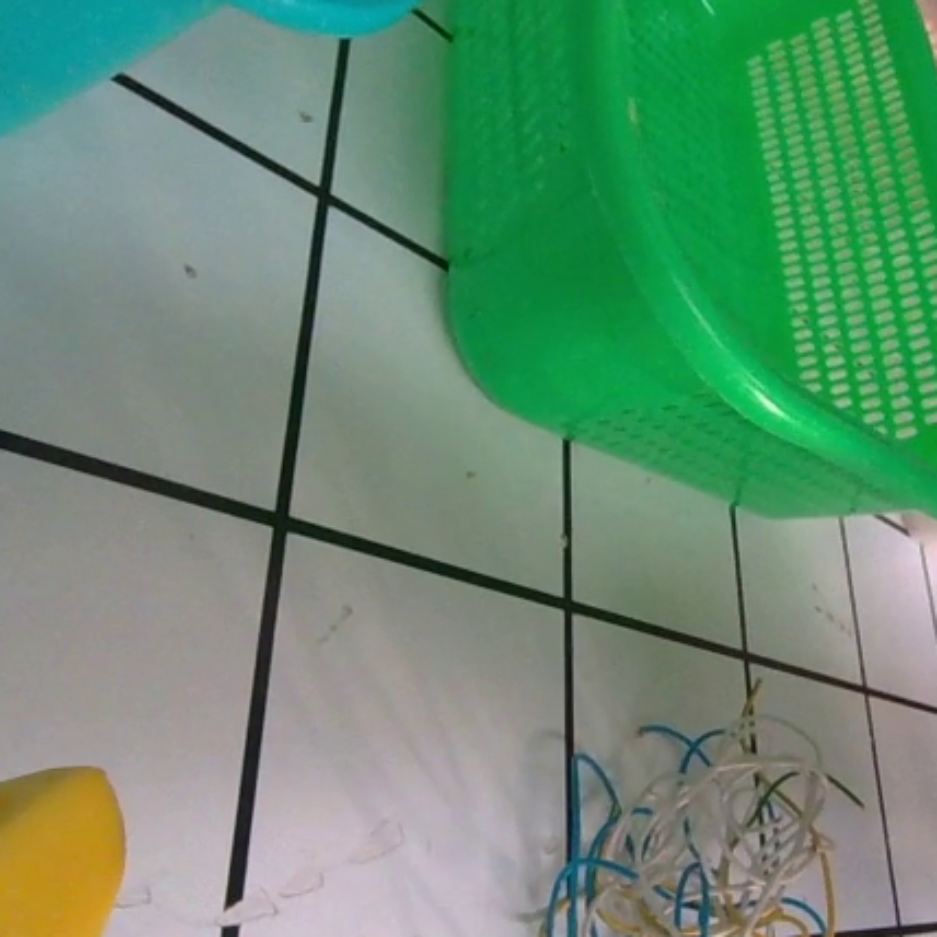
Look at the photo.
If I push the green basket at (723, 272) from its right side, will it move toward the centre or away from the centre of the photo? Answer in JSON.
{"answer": "toward the centre"}
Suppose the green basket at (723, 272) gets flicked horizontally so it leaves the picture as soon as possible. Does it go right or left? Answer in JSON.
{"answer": "right"}
